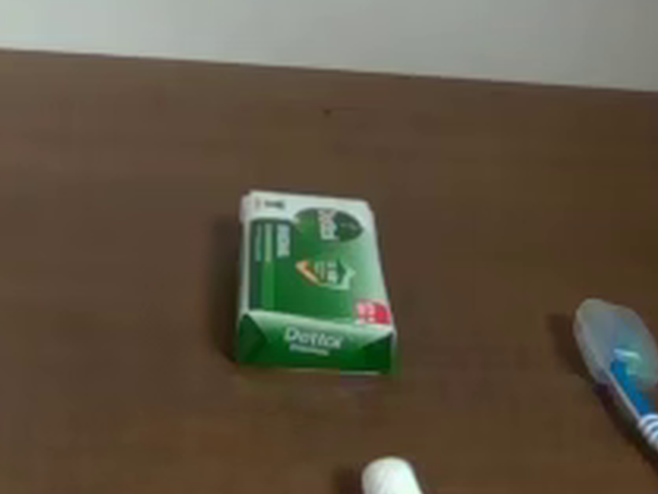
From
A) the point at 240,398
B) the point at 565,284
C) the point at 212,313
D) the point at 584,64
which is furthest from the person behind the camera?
the point at 584,64

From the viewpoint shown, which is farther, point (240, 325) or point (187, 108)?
point (187, 108)

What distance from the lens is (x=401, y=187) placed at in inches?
20.58

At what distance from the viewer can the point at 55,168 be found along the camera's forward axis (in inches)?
19.04

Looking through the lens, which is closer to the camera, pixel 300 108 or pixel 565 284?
pixel 565 284

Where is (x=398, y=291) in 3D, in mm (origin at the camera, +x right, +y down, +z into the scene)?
(26, 18, 443)

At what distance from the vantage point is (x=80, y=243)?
1.417ft

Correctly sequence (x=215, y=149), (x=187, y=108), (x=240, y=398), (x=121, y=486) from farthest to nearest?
(x=187, y=108) > (x=215, y=149) > (x=240, y=398) > (x=121, y=486)

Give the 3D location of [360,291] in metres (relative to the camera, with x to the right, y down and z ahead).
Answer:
(0.010, 0.016, 0.390)

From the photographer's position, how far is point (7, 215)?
44.2 centimetres

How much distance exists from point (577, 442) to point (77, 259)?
20.3 centimetres

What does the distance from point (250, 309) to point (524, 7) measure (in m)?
0.345

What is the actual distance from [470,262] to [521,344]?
58 mm

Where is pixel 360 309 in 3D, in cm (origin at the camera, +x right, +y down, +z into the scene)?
(0.9, 2.2, 38.1)

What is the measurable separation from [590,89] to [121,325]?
15.16 inches

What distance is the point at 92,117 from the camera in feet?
1.759

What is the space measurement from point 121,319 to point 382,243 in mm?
133

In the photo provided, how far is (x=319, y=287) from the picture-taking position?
0.388 m

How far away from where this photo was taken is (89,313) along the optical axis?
0.393 metres

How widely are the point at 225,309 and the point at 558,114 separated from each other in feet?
0.961

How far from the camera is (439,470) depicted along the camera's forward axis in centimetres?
35.7

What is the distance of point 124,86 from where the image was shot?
573mm

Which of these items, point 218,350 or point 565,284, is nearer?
point 218,350
